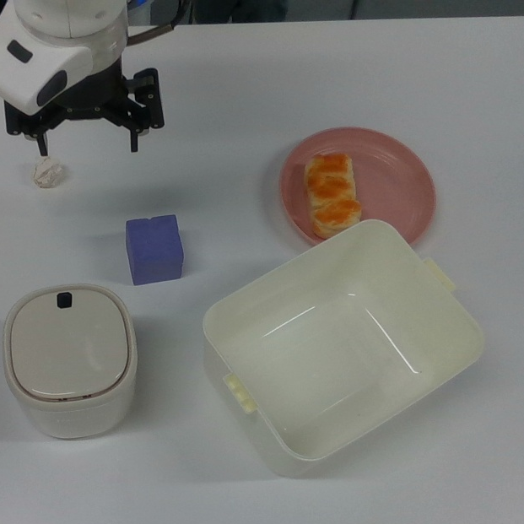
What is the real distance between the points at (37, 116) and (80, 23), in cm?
19.6
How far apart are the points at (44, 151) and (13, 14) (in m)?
0.198
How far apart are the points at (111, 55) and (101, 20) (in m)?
0.046
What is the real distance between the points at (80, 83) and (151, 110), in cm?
10.1
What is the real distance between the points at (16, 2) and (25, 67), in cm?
4.7
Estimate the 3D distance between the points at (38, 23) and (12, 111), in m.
0.150
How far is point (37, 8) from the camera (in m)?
0.544
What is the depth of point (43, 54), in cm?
56.8
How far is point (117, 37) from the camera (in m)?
0.588
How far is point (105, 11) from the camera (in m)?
0.553
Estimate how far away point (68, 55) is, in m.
0.567
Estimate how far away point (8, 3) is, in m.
0.580
